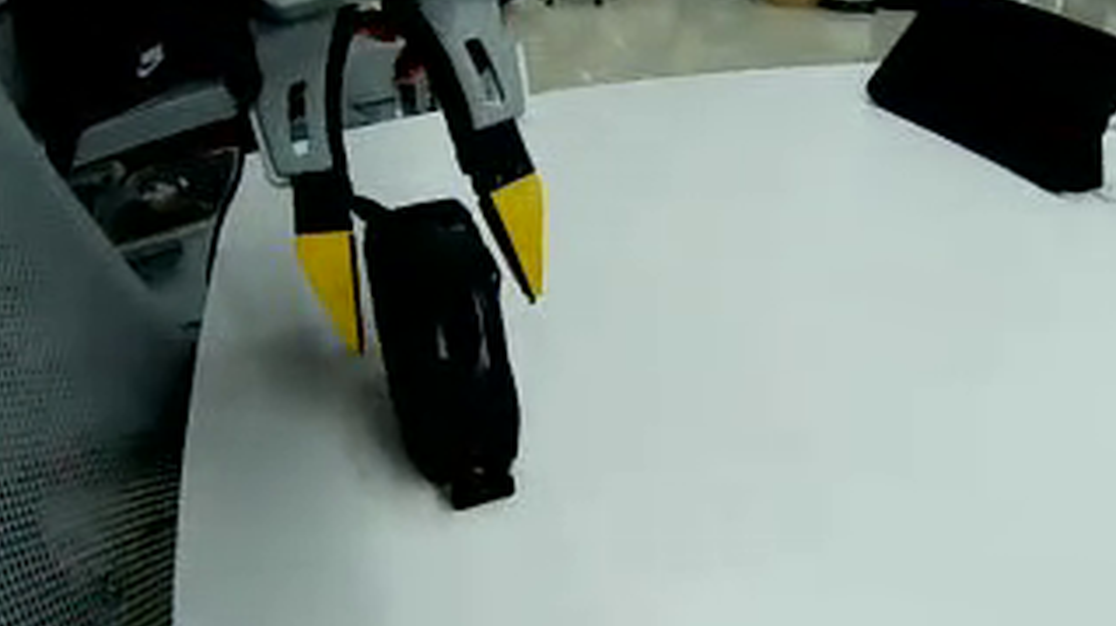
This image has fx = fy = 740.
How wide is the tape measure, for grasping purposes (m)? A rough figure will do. 0.04 m
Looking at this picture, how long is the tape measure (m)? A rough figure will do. 0.11 m
